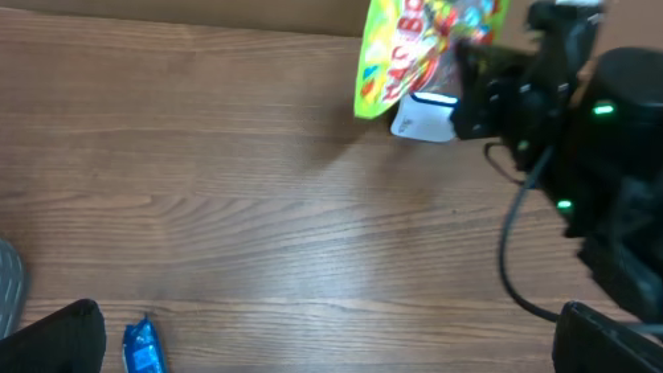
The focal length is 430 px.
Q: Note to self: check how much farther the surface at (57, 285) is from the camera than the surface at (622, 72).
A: Approximately 23.2 cm.
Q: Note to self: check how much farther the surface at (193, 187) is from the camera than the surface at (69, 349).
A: Approximately 46.3 cm.
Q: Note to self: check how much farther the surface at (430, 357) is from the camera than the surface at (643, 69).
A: Approximately 27.1 cm.
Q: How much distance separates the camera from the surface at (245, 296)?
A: Approximately 50.8 cm.
